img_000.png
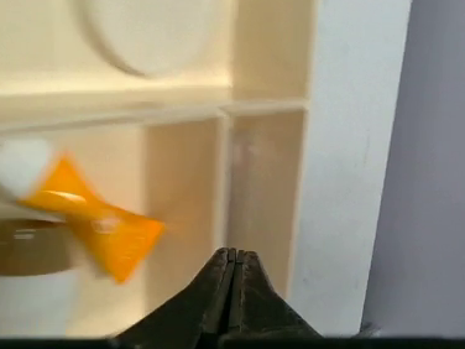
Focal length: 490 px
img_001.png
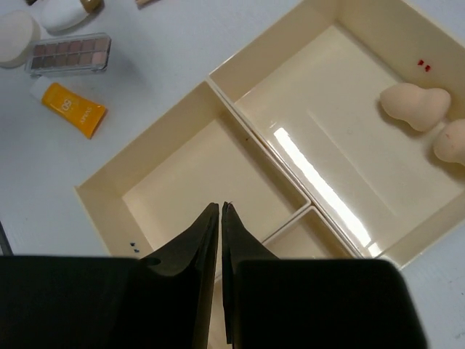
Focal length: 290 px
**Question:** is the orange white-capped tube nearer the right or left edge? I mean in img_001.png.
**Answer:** left

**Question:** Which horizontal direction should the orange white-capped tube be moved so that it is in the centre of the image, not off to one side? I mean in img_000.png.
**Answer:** right

